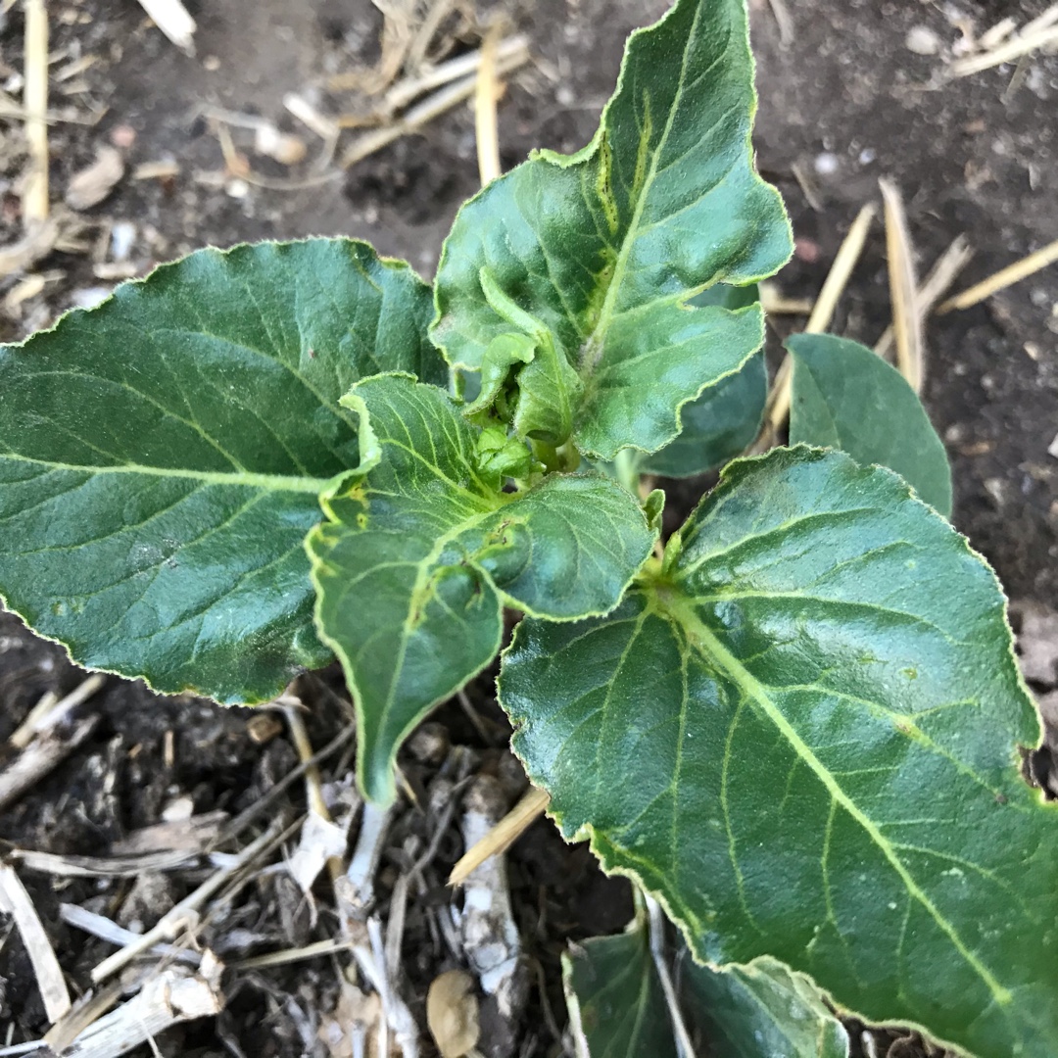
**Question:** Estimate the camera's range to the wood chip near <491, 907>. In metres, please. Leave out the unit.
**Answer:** 0.243

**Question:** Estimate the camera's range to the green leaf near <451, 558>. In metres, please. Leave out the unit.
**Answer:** 0.178

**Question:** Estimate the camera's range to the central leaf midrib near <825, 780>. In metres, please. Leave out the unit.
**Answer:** 0.195

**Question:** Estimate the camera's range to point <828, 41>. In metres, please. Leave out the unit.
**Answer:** 0.315

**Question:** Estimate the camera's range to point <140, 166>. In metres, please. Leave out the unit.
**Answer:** 0.307

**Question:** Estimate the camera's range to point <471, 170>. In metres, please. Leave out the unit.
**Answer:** 0.310

